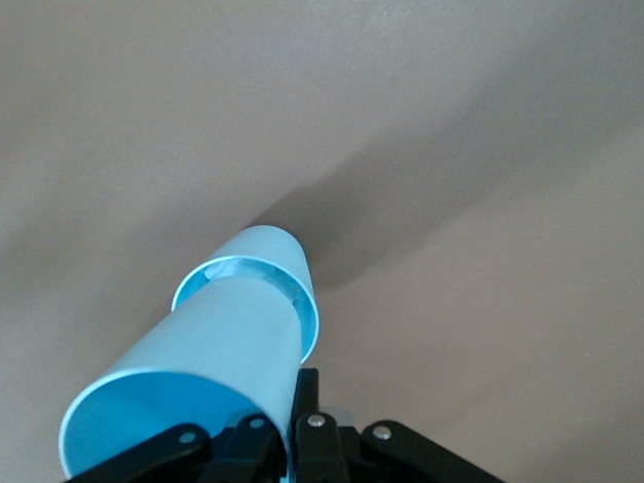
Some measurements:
> Is the camera more than 10 cm away from point <2, 232>? Reply YES or NO.
YES.
> camera distance: point <35, 327> less than point <154, 161>? Reply YES or NO.
NO.
> Looking at this photo, what's the depth of point <632, 433> in centimeters? A rough figure will do.
I'd say 33 cm.
